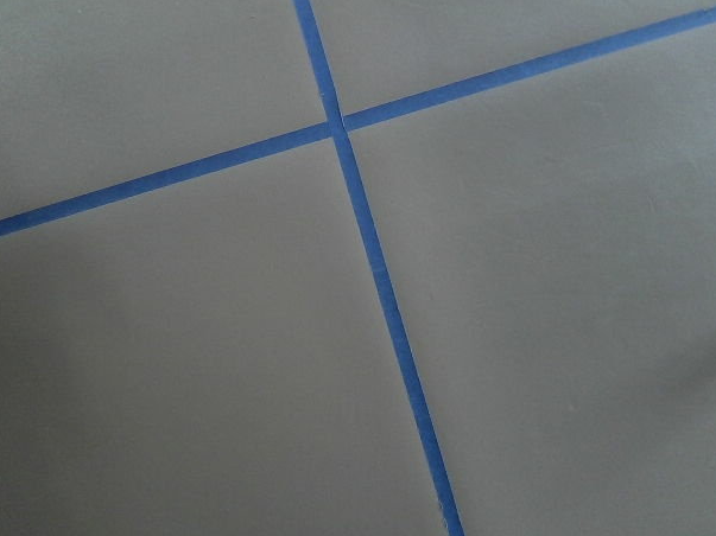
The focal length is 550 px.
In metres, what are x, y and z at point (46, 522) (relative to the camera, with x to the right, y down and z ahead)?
(-0.203, 0.166, 0.357)

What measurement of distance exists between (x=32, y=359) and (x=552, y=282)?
33.3 cm

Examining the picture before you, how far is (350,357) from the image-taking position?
0.35 m

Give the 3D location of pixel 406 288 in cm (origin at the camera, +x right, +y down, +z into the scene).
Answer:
(3.0, 1.3, 34.7)

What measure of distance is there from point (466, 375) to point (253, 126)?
0.672 ft

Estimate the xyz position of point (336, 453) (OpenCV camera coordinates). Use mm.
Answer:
(-14, 119, 353)

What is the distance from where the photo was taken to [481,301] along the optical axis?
0.35 meters

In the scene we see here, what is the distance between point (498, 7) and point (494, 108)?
0.06 meters

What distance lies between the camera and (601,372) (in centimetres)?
34.9

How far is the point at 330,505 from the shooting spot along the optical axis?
355mm

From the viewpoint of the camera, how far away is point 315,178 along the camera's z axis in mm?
343

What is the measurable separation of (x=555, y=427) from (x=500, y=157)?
174 millimetres

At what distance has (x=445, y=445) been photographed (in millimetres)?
353

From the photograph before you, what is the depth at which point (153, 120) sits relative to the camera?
1.119 feet

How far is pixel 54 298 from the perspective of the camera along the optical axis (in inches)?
13.71

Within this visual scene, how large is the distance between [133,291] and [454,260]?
0.20 m

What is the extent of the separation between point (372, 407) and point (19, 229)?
0.819 feet

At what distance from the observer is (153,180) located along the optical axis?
343mm
